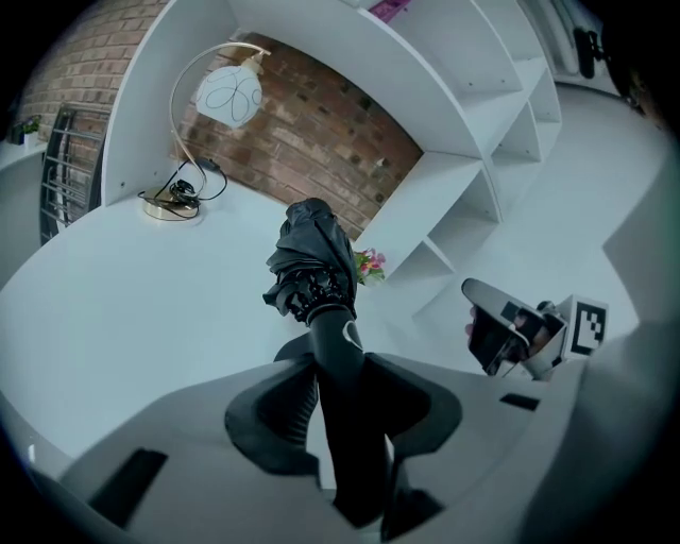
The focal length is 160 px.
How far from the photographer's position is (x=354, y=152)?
477 mm

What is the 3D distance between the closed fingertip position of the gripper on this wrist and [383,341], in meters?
0.378

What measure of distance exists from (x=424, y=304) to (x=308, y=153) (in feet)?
2.283

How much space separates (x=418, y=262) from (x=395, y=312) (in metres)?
0.250

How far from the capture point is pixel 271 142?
0.399 meters

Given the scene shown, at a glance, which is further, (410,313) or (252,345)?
(410,313)

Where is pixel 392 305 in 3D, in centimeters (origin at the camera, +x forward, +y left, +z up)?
(60.3, -20.6, -12.4)

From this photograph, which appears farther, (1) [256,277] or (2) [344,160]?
(2) [344,160]

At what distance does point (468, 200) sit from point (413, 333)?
0.557 meters

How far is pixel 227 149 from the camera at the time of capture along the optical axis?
36.9cm

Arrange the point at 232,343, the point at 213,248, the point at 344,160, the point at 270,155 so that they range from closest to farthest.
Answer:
1. the point at 232,343
2. the point at 213,248
3. the point at 270,155
4. the point at 344,160

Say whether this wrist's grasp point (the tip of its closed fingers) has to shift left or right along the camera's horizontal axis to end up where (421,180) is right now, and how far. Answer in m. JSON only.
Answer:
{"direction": "right", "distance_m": 0.240}

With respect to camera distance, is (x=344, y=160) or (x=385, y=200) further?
(x=385, y=200)

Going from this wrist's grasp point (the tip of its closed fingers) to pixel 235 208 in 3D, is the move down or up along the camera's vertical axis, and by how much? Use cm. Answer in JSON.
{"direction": "up", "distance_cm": 23.1}

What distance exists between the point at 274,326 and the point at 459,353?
0.717 m

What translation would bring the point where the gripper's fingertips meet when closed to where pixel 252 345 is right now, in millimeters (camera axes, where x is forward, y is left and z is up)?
(88, 130, -48)

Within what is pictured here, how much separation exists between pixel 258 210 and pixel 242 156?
0.659 feet

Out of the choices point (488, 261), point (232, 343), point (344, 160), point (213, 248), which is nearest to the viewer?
point (232, 343)

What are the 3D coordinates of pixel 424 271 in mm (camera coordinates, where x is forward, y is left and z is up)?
(625, -353, 9)

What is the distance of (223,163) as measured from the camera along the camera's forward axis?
39.1 centimetres

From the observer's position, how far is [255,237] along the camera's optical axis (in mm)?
360

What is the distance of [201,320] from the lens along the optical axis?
17.4 centimetres

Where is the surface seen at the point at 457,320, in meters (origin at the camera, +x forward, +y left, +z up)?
(0.596, -0.513, -0.204)

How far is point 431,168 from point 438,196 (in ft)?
0.401

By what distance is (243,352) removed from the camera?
7.21 inches

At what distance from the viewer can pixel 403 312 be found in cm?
62.7

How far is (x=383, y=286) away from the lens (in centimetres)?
64.8
